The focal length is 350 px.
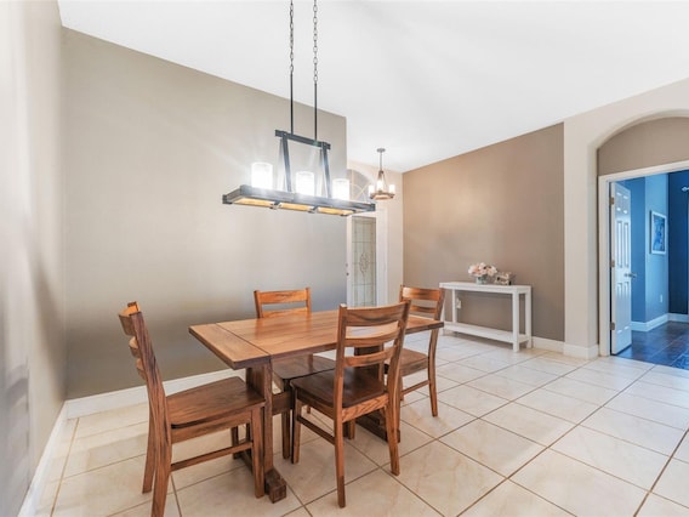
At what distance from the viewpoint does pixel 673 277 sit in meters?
5.71

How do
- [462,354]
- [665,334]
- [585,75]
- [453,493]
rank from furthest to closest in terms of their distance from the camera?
[665,334]
[462,354]
[585,75]
[453,493]

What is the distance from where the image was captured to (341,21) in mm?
2437

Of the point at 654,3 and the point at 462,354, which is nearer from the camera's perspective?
the point at 654,3

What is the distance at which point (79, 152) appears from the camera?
8.77ft

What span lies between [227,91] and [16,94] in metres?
1.88

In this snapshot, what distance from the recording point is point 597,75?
3.04 meters

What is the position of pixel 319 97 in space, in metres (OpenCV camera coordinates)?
(-0.25, -1.66, 3.58)

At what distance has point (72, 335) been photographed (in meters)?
2.62

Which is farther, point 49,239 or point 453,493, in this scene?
point 49,239

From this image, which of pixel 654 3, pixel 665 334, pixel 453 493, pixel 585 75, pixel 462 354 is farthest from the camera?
pixel 665 334

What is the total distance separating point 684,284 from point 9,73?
8.32 m

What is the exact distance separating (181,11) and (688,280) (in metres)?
7.77

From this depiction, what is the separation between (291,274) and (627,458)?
2.95 metres

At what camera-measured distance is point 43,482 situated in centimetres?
185

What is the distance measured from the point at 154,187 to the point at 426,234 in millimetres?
4115

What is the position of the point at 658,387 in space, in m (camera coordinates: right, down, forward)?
(2.75, 1.13, 2.89)

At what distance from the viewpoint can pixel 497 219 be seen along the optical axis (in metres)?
4.69

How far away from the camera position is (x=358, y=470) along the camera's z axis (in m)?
1.88

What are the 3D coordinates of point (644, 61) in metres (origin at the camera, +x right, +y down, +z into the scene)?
(2.54, -1.66, 2.79)

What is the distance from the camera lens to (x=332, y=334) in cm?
196

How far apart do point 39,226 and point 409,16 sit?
8.66ft

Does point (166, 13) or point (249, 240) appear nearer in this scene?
point (166, 13)
